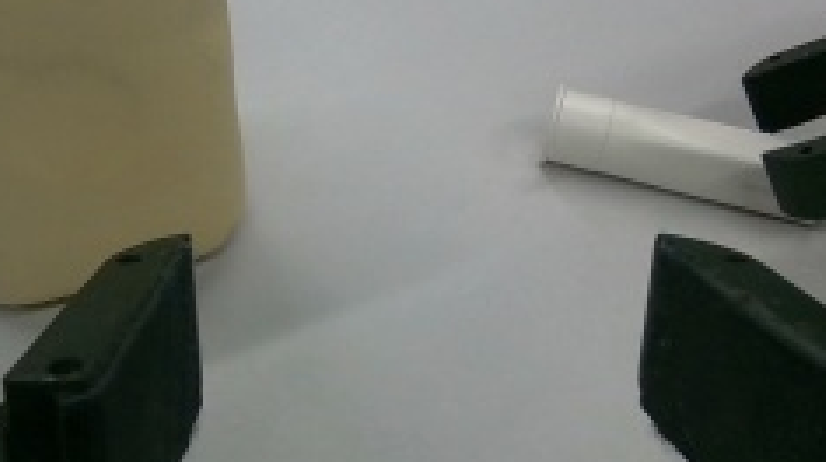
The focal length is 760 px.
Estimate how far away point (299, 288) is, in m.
0.221
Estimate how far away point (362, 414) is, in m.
0.191
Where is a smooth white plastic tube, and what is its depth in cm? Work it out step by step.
Pixel: (691, 155)
Edges: (675, 189), (691, 121)
Size in pixels = sqrt((691 - 675)**2 + (189 - 121)**2) = 70 px
Physical size ~ 2.2 cm
Distance = focal length * physical size / size in pixels = 760 * 2.2 / 70 = 23.9 cm
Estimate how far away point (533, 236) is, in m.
0.238
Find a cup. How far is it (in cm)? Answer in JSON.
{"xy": [19, 8], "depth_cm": 14.8}
